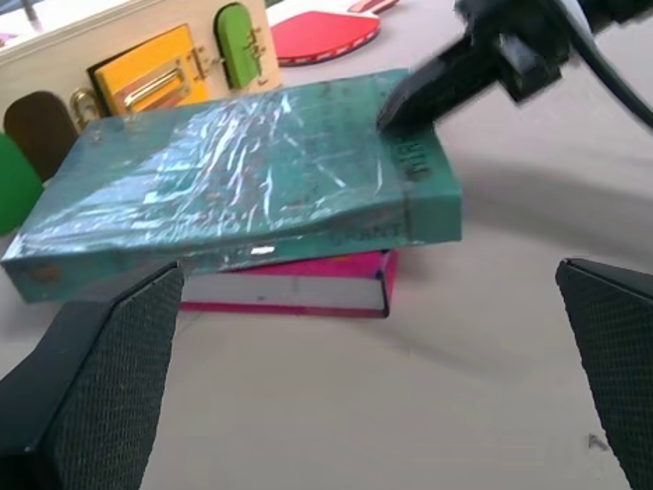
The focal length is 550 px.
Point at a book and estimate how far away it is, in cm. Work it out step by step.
Location: (285, 175)
Edge pixels: (27, 220), (443, 152)
Apparent size = √((443 − 27)² + (220 − 152)²) = 422 px
Real size ≈ 22.5 cm
Depth = focal length × real size ÷ apparent size = 550 × 22.5 ÷ 422 = 29.3 cm
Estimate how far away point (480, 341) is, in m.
0.257
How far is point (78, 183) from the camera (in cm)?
32.1
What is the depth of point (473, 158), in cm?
38.3
